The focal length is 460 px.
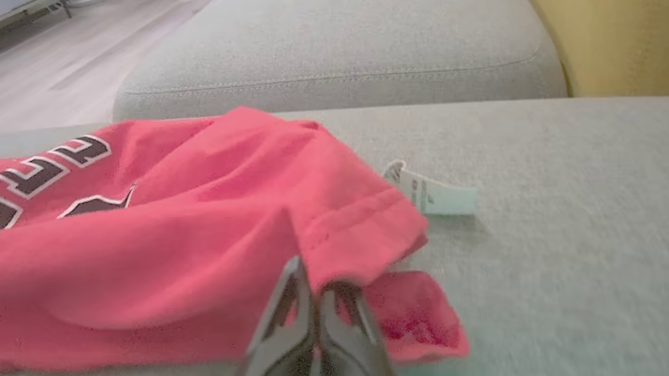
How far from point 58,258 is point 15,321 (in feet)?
0.116

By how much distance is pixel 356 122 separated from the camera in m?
0.326

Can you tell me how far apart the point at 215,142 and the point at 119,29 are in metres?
2.543

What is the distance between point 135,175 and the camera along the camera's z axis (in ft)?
0.864

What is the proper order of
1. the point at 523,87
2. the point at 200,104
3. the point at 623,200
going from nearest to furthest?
the point at 623,200, the point at 523,87, the point at 200,104

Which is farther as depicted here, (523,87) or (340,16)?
(340,16)

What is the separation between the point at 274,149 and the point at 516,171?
0.440 feet

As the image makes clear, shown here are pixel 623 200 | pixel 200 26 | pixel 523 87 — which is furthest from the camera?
pixel 200 26

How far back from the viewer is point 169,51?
24.27 inches

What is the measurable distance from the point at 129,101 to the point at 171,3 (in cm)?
242.1

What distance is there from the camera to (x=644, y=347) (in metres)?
0.150

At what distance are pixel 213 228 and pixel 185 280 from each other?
2.0 centimetres

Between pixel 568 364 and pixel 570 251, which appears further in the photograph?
pixel 570 251

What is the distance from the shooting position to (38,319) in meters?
0.167

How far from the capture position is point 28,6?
2.546 meters

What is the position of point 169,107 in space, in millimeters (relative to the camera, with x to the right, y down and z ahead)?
(-200, -98, 561)

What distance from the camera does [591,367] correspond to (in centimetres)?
14.6

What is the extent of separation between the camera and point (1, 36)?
8.859ft

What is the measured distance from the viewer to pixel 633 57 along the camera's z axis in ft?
1.407

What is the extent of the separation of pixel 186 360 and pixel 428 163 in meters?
0.163

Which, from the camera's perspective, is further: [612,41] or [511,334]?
[612,41]

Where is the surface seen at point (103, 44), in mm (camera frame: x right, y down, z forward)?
(-1083, -672, 2167)

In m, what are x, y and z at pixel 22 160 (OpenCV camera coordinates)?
(-0.179, -0.016, 0.257)
